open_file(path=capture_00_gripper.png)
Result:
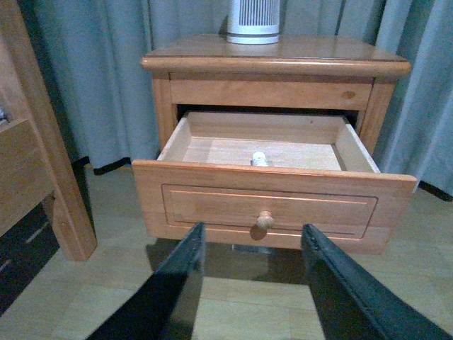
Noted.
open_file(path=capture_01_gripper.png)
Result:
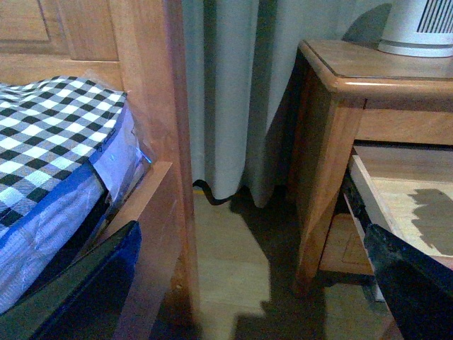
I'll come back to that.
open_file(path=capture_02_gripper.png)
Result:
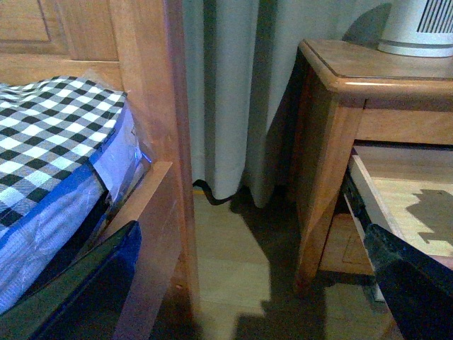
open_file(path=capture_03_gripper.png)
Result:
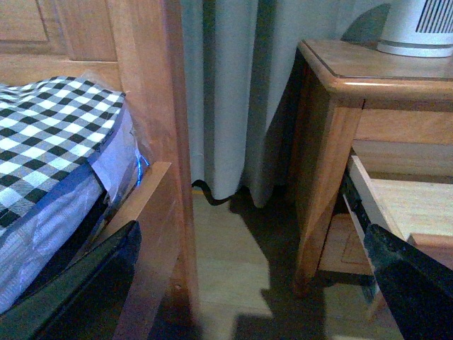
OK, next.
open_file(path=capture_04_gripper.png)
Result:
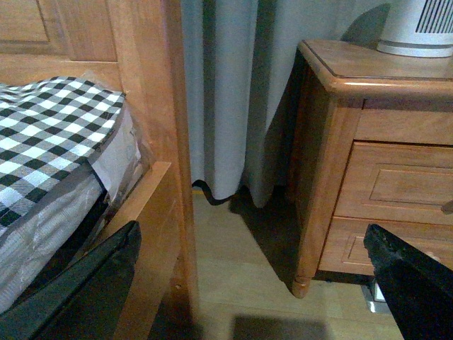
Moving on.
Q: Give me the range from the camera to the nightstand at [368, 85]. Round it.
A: Around 36 centimeters.
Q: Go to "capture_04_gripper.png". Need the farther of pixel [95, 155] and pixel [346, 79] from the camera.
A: Probably pixel [346, 79].
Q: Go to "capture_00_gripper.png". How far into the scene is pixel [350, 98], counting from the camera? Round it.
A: 51 centimeters or so.
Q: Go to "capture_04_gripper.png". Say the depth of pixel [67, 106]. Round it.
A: It's roughly 27 centimeters from the lens.
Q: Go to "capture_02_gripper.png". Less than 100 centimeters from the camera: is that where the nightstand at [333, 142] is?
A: Yes.
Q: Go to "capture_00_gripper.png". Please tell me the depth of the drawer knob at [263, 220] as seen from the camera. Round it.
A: It's roughly 37 centimeters from the lens.
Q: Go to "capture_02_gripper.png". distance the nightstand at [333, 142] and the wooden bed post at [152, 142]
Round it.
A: Roughly 26 centimeters in a straight line.
